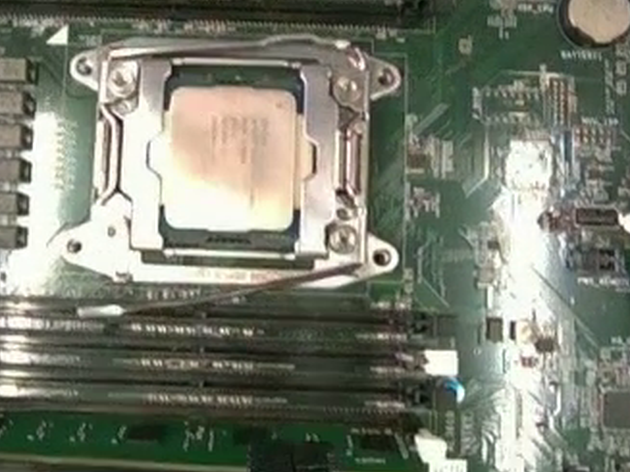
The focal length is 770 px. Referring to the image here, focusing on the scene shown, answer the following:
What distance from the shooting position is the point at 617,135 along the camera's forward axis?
9.71 inches

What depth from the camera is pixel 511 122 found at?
0.798 feet

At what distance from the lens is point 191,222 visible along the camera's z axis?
22.5 centimetres

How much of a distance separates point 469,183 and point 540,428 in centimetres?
7.7

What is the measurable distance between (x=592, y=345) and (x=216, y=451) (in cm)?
11.9

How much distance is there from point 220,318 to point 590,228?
0.368 feet

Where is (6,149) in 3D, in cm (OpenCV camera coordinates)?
(-9.5, -2.6, 22.6)

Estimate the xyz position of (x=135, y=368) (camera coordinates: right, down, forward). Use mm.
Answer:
(-54, 40, 228)

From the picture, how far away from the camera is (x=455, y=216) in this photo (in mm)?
241

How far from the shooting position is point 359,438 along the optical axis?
0.221 metres

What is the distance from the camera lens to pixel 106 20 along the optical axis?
231mm

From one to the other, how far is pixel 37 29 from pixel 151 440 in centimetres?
12.9

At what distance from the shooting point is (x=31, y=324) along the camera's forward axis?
0.225m

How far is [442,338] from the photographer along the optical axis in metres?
0.223
